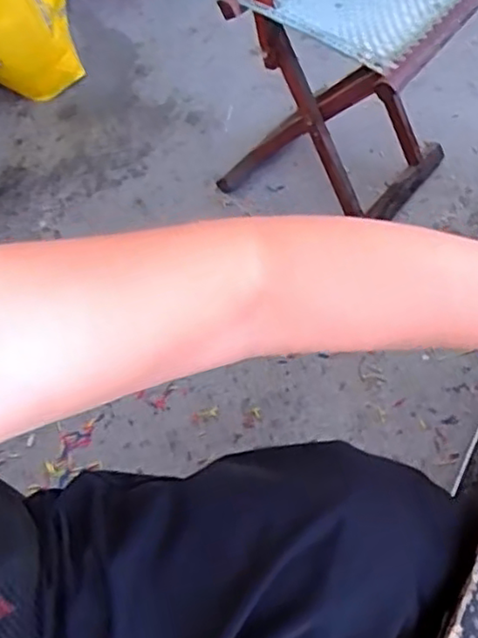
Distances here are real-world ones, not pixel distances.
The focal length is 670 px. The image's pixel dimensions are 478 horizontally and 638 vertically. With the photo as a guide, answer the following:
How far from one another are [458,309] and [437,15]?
2.909 feet

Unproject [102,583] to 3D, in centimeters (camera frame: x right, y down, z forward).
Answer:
(-8.5, 16.4, 44.8)

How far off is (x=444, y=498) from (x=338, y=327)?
0.541 ft

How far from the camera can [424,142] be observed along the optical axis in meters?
1.401

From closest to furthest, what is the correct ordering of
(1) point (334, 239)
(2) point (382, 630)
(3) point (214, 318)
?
(3) point (214, 318)
(1) point (334, 239)
(2) point (382, 630)

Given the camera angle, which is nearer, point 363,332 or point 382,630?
point 363,332

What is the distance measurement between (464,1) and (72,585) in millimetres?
983

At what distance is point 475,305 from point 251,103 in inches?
52.41

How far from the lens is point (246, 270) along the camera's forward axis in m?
0.312

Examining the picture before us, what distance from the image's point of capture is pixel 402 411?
1.080 meters

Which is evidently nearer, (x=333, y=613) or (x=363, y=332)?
(x=363, y=332)

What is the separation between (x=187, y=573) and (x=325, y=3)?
34.89 inches

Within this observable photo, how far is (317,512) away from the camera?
0.410 m

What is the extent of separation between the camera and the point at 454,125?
1.510 m

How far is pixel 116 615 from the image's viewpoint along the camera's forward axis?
0.431 meters

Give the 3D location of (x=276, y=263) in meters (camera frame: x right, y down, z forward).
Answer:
(0.018, -0.027, 0.323)

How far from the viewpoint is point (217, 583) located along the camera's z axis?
0.426 metres

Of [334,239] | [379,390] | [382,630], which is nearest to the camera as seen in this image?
[334,239]

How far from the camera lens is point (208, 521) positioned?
0.444 meters

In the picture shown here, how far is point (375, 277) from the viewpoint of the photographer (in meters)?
0.330

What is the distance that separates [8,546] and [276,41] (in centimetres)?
86.0

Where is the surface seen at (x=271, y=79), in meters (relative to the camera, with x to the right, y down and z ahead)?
(0.076, -0.555, 1.511)

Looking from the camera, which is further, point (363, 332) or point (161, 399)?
point (161, 399)
